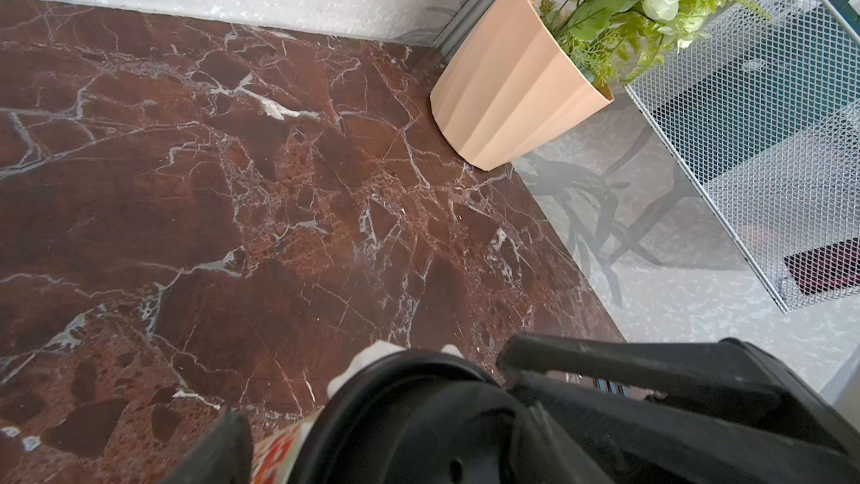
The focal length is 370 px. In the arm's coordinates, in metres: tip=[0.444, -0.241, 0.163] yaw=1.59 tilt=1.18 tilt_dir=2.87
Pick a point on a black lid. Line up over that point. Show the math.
Black lid: pixel (426, 441)
Where the gripper would land: (382, 430)
Gap right in the image ≈ -0.003 m
Gap up in the image ≈ -0.004 m
Image right, in the arm's axes = (cos(yaw), sin(yaw)) = (cos(1.59), sin(1.59)) = (-0.019, 1.000)
Image up, in the arm's axes = (-sin(yaw), cos(yaw)) = (-1.000, -0.019)
Move = gap right · image right + gap up · image up = -0.003 · (-0.019, 1.000) + (-0.004) · (-1.000, -0.019) = (0.004, -0.003) m
Target = tip + move = (0.444, -0.241) + (0.004, -0.003) = (0.448, -0.244) m
Distance to move = √(0.004² + (-0.003)²) = 0.005 m
Already lined up (within 0.02 m)? 0.005 < 0.02, so yes
